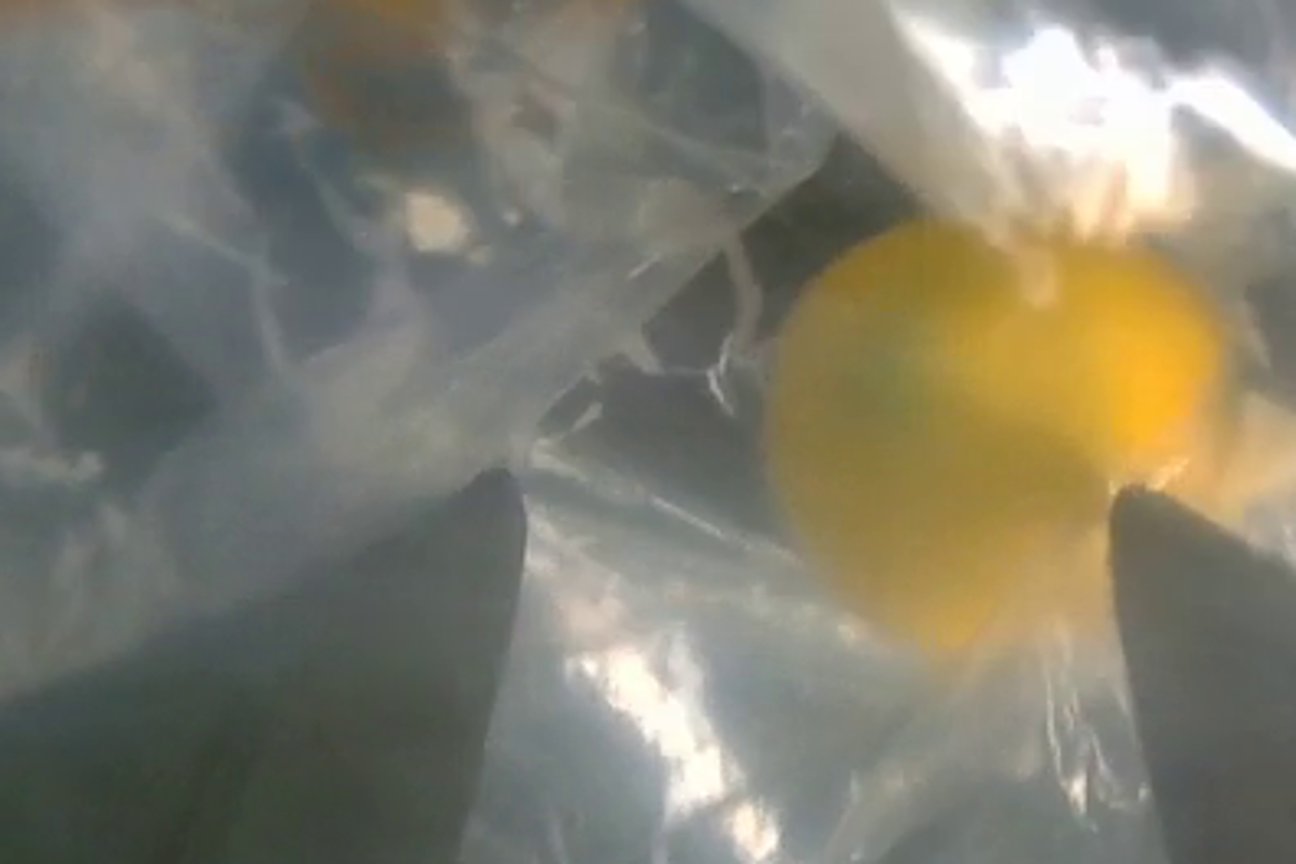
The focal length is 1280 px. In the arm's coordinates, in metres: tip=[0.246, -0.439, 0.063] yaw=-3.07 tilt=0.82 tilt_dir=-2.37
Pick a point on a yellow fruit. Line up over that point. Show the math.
Yellow fruit: at (967, 394)
Where the gripper would land: (599, 383)
Error right in the image ≈ 0.025 m
Error up in the image ≈ 0.008 m
Image right, in the arm's axes = (cos(yaw), sin(yaw)) = (cos(-3.07), sin(-3.07)) = (-0.997, -0.072)
Image up, in the arm's axes = (-sin(yaw), cos(yaw)) = (0.072, -0.997)
Move = error right * image right + error up * image up = 0.025 * (-0.997, -0.072) + 0.008 * (0.072, -0.997) = (-0.024, -0.010) m
New position = tip + move = (0.246, -0.439) + (-0.024, -0.010) = (0.222, -0.449) m
Distance to move = sqrt((-0.024)^2 + (-0.010)^2) = 0.026 m
Lined up already (within 0.02 m)? 0.026 >= 0.02, so no
